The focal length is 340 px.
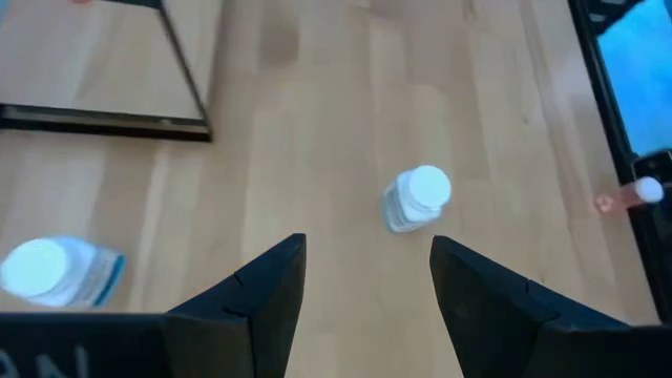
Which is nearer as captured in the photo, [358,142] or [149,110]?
[149,110]

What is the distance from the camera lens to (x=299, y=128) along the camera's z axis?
1.265 feet

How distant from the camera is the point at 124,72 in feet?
1.06

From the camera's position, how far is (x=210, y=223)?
336 millimetres

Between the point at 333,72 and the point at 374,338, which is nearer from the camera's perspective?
the point at 374,338

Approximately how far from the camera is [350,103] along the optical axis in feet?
1.34

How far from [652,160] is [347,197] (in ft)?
1.24

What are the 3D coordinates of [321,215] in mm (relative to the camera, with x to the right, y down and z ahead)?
(-18, 25, 358)

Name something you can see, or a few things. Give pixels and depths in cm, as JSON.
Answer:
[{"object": "white bottle", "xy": [418, 197], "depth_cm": 29.2}]

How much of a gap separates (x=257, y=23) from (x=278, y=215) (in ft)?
0.81

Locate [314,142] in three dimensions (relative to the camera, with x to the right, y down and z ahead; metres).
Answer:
(-0.028, -0.056, 0.383)

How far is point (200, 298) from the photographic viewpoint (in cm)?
6.5

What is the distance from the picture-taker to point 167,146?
0.35 metres

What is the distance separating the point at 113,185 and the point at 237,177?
4.66 inches

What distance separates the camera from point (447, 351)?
33.5 centimetres

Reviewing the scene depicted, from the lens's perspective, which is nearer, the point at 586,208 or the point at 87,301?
the point at 87,301

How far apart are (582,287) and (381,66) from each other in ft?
1.15

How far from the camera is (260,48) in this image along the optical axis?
41.1 cm
